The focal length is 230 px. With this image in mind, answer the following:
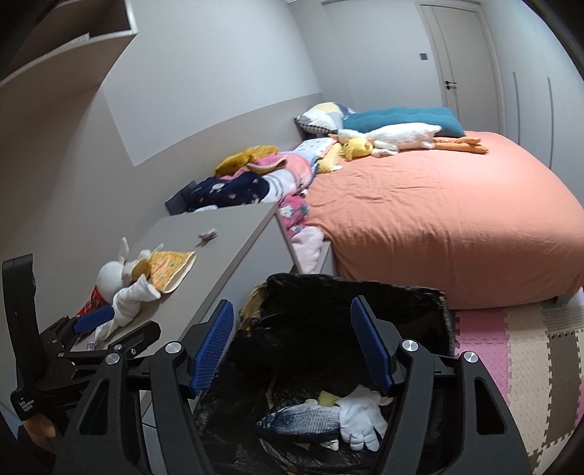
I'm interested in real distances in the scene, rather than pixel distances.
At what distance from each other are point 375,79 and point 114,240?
294.2cm

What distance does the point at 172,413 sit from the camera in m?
0.044

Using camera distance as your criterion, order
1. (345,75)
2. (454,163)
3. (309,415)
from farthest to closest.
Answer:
(345,75) → (454,163) → (309,415)

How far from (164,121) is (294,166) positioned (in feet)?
2.027

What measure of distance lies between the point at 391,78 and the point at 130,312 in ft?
10.044

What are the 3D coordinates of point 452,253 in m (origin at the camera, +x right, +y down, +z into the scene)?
(0.579, 0.030, 0.661)

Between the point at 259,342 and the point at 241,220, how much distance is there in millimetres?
253

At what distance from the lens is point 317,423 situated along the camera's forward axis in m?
0.307

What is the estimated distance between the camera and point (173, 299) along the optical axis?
327 mm

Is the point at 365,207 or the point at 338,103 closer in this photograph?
the point at 365,207

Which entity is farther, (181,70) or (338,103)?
(338,103)

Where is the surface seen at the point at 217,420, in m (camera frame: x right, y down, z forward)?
(-0.117, 0.271, 0.253)

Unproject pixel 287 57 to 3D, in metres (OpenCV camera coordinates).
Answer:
(-0.048, -1.780, 1.576)

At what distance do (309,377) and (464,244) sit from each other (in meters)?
0.679

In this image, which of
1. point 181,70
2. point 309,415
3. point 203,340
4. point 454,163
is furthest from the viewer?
point 454,163

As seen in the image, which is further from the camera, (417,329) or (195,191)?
(195,191)

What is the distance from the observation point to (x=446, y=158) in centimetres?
103.9

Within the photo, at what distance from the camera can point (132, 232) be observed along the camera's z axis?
609 mm

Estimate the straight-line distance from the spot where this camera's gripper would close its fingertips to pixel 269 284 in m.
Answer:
0.282

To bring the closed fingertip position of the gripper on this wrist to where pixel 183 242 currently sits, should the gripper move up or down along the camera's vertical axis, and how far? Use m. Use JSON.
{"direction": "up", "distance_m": 0.044}

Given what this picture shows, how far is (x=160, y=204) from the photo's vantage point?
2.319 ft

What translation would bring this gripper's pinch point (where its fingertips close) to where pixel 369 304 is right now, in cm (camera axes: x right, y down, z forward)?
(13.0, 6.4, 22.9)

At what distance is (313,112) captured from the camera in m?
1.715

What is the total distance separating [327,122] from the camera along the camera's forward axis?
164.5 centimetres

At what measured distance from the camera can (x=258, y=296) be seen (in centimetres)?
40.0

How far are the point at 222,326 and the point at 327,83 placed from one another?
3027 mm

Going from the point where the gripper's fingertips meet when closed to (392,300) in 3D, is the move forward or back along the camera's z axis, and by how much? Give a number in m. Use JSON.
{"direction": "forward", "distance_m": 0.201}
